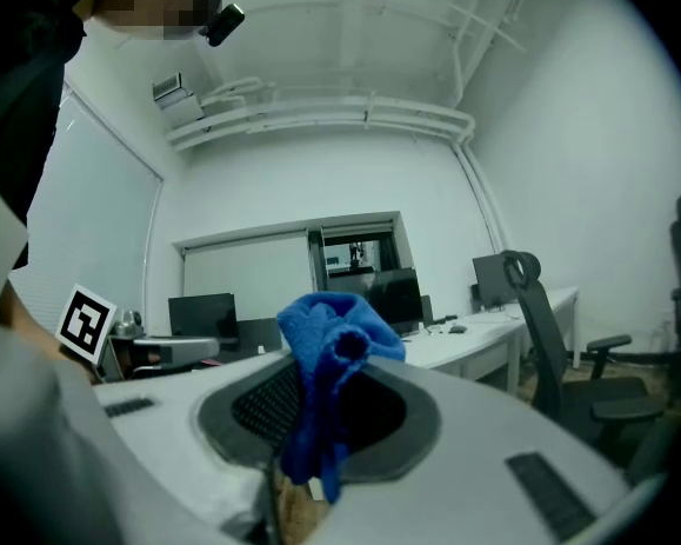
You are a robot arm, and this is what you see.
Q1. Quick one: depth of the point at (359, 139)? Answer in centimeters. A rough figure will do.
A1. The point at (359, 139) is at a depth of 168 centimeters.

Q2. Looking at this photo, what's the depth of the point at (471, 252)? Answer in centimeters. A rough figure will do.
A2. The z-distance from the camera to the point at (471, 252) is 157 centimeters.

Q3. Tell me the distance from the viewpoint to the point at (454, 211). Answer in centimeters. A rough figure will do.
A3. From the viewpoint of this photo, the point at (454, 211) is 163 centimeters away.

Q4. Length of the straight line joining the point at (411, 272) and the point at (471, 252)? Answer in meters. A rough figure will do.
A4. The 3D distance between the point at (411, 272) and the point at (471, 252) comes to 0.93 meters.

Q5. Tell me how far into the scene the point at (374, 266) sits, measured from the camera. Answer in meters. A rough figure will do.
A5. From the viewpoint of this photo, the point at (374, 266) is 1.79 meters away.

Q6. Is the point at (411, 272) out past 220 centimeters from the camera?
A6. No

